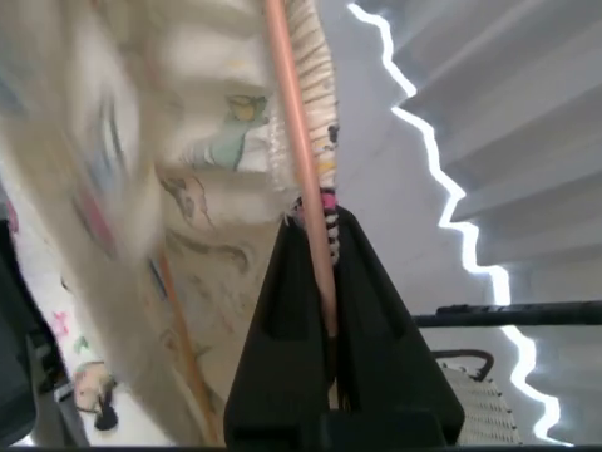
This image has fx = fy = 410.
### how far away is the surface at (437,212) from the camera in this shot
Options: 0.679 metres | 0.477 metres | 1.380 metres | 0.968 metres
1.380 metres

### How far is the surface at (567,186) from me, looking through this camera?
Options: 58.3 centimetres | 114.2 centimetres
114.2 centimetres

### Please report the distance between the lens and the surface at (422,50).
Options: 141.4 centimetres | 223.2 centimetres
141.4 centimetres

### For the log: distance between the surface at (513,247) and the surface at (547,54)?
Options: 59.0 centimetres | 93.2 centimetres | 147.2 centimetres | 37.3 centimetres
59.0 centimetres

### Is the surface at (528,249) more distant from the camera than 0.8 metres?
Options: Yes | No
Yes

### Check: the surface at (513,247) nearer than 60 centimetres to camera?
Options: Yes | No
No

